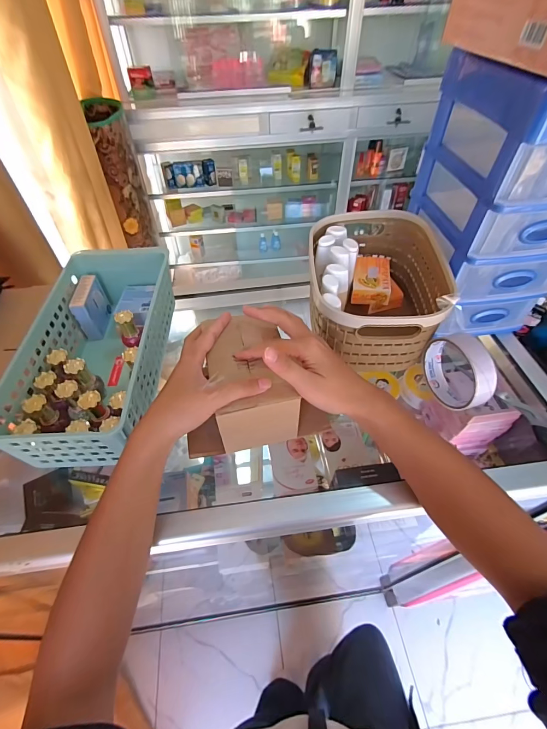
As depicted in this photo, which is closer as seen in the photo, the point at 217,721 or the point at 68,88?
the point at 68,88

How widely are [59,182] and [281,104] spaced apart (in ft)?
3.28

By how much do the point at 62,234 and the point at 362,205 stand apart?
1325 mm

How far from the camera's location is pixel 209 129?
59.61 inches

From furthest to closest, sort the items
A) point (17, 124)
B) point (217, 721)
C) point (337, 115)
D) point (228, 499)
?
point (337, 115), point (217, 721), point (17, 124), point (228, 499)

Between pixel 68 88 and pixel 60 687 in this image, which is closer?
pixel 60 687

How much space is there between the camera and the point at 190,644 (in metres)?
1.05

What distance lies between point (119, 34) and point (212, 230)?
0.80m

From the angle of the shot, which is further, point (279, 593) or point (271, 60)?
point (271, 60)

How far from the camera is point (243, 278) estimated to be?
1.93 m

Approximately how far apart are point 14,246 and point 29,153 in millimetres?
437

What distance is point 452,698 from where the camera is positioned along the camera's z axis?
945 millimetres

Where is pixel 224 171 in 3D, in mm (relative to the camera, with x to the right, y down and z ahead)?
(-222, -868, 1560)

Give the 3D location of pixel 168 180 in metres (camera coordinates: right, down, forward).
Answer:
(-0.474, -0.825, 1.545)

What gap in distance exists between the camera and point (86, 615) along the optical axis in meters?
0.25

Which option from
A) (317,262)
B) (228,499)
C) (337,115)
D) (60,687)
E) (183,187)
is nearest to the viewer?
(60,687)

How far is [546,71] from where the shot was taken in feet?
0.89

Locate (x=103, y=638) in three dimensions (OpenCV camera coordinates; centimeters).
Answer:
(-13.6, 21.9, 25.7)

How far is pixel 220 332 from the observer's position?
36.9cm

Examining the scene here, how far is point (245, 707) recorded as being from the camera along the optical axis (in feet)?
3.12

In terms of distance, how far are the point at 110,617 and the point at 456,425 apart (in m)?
0.47

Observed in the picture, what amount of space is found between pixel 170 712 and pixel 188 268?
1.84 m

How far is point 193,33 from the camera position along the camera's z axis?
1.45m
